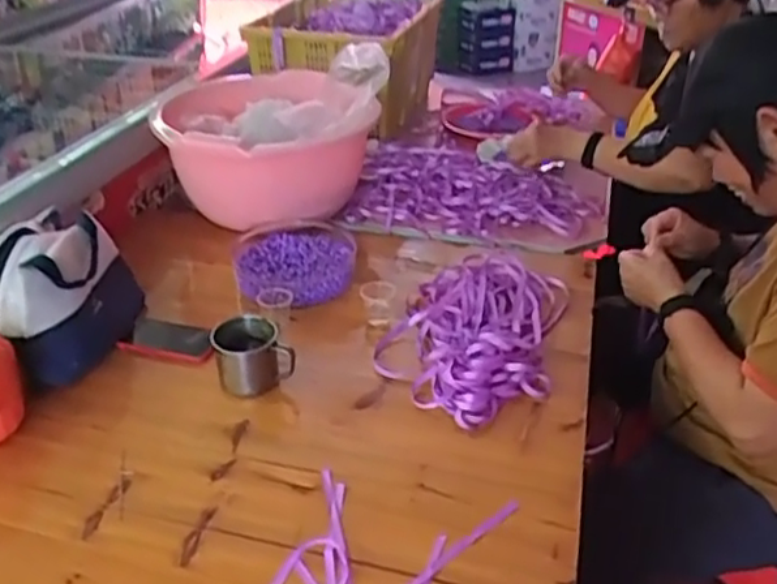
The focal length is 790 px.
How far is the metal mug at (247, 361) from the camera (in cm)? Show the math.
Opposite edges: (214, 354), (295, 354)
True span ≈ 11.0 cm
Apparent span = 295 − 214 = 81 px
Distance from the camera = focal length × true span / apparent span = 790 × 11.0 / 81 = 107.3 cm
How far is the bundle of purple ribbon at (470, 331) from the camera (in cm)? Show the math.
Opposite edges: (373, 350), (543, 349)
True span ≈ 24.5 cm
Apparent span = √((543 − 373)² + (350 − 349)²) = 170 px
Distance from the camera = focal length × true span / apparent span = 790 × 24.5 / 170 = 113.9 cm
